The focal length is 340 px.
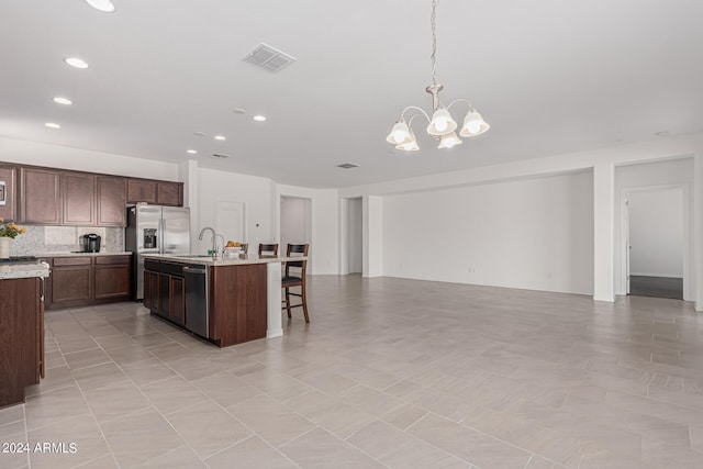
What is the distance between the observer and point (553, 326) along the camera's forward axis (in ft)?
14.5

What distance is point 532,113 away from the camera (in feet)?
14.3

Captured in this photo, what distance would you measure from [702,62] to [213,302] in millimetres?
5149

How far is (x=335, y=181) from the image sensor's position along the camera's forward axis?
949 centimetres

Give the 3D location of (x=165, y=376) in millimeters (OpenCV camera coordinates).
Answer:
(-1536, 1169, 2828)

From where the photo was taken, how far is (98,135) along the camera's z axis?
5.33m

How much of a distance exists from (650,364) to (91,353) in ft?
17.3

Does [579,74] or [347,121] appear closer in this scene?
[579,74]

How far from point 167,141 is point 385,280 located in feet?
19.7

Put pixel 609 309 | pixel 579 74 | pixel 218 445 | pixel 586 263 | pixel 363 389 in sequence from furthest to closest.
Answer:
pixel 586 263
pixel 609 309
pixel 579 74
pixel 363 389
pixel 218 445

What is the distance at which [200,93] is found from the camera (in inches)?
148

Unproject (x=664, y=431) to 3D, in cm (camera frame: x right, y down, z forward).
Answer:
(184, 116, 202)

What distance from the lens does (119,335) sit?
402cm

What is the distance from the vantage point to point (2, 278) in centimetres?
227

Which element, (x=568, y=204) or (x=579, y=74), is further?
(x=568, y=204)

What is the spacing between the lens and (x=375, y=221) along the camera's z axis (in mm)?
10219

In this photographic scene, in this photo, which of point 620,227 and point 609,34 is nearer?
point 609,34

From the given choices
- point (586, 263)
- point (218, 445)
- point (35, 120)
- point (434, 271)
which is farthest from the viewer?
point (434, 271)

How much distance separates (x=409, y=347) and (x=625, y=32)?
326cm

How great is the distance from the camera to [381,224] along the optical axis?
10.4m

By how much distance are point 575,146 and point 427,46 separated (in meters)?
4.56

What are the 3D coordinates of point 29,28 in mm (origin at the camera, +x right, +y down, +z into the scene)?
(-2428, -1555, 2582)

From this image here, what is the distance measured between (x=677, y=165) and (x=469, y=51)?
19.2ft
